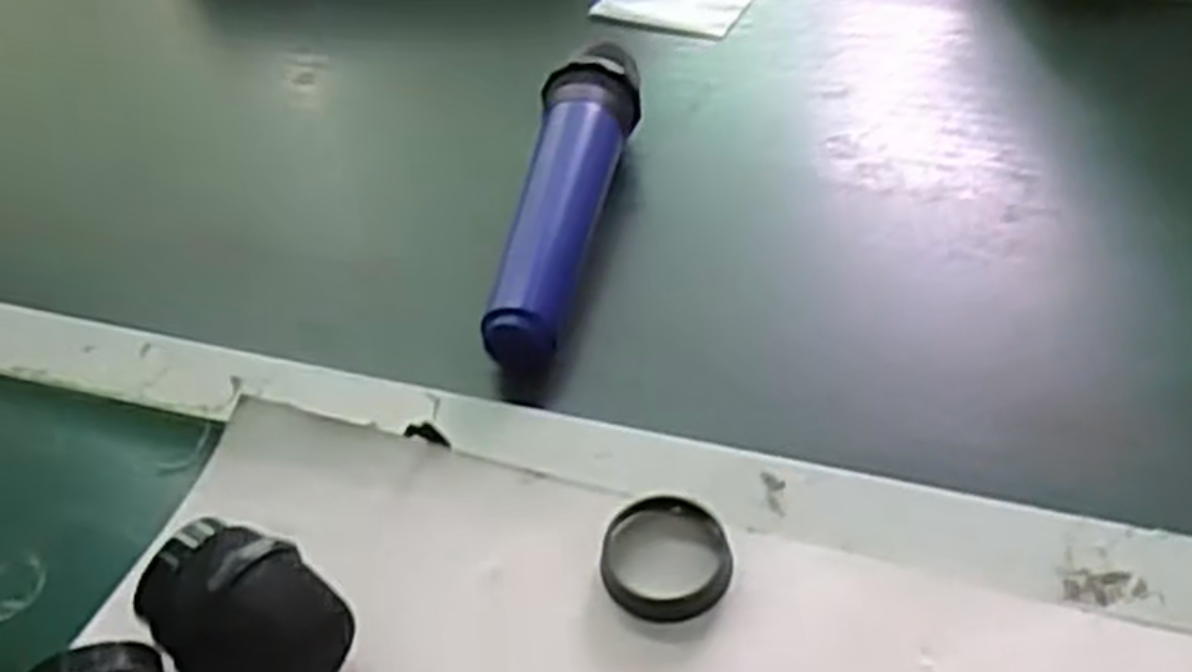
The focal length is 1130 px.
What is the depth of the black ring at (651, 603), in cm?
37.2
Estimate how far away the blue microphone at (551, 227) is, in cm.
51.2
